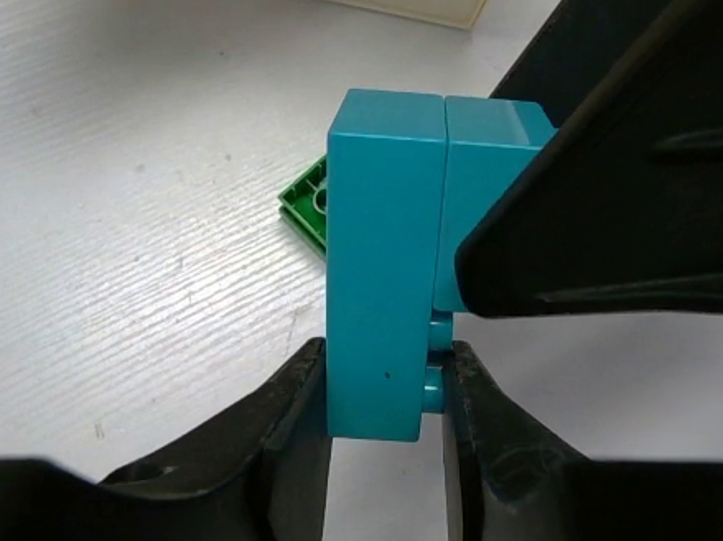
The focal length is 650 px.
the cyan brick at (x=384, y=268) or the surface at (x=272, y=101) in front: cyan brick at (x=384, y=268)
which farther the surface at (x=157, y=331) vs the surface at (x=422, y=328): surface at (x=157, y=331)
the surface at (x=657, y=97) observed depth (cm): 8
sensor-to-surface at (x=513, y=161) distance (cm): 11
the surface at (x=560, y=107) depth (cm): 14
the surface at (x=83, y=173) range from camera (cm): 31
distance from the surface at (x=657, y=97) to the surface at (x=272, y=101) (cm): 27
